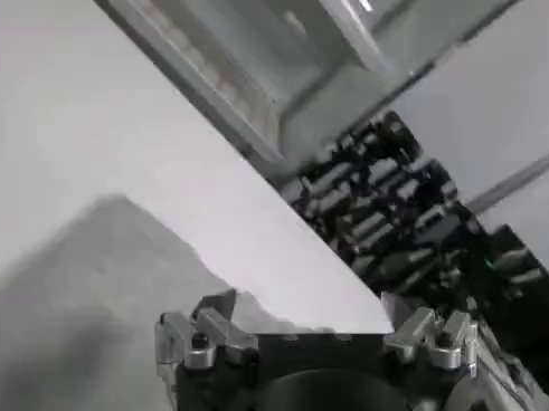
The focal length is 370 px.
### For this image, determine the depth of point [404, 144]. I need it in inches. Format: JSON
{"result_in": 43}

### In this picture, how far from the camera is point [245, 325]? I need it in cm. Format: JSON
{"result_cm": 38}

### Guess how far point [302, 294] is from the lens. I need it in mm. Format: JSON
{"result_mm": 511}

